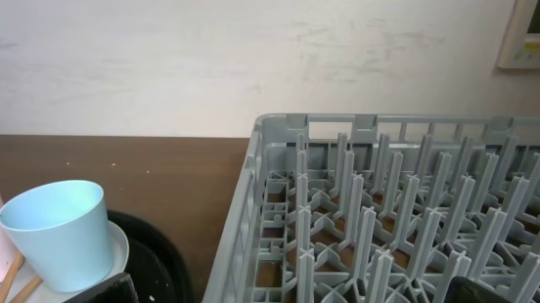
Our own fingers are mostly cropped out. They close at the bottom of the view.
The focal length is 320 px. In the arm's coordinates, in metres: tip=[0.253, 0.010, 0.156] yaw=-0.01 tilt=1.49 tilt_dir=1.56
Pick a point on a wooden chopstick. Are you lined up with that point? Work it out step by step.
Wooden chopstick: at (18, 301)
Spot straight below the gripper: below the image
Gap right in the image ~ -0.235 m
Gap up in the image ~ 0.117 m
Image right, in the arm's axes = (cos(yaw), sin(yaw)) = (cos(-0.01), sin(-0.01)) = (1.000, -0.010)
Image up, in the arm's axes = (-sin(yaw), cos(yaw)) = (0.010, 1.000)
Move = gap right * image right + gap up * image up = -0.235 * (1.000, -0.010) + 0.117 * (0.010, 1.000) = (-0.234, 0.119) m
Goal = tip + move = (0.253, 0.010) + (-0.234, 0.119) = (0.019, 0.129) m
Distance to move = sqrt((-0.234)**2 + 0.119**2) = 0.263 m
Lined up (within 0.02 m)? 0.263 >= 0.02, so no
